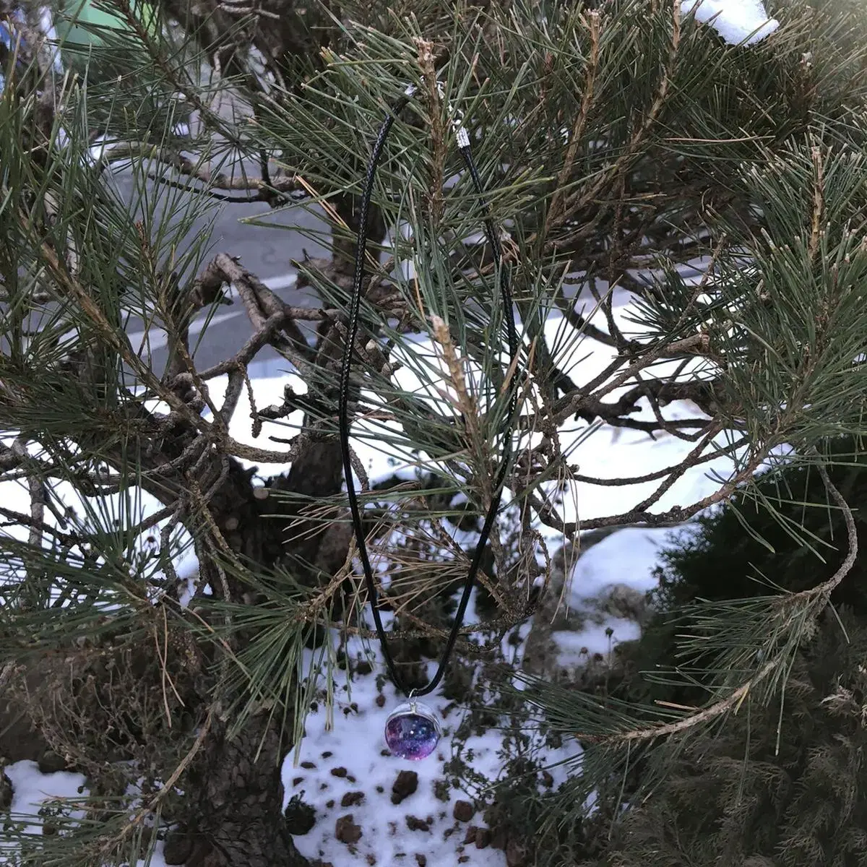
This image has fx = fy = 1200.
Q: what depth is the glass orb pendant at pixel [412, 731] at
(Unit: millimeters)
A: 481
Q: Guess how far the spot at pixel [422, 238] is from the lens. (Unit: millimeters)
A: 382
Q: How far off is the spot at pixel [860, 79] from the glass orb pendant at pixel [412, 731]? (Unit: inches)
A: 12.8
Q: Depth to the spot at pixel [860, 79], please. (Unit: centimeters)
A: 49.8
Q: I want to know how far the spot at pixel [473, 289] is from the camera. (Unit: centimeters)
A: 42.8
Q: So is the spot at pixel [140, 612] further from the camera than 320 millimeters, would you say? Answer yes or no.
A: yes
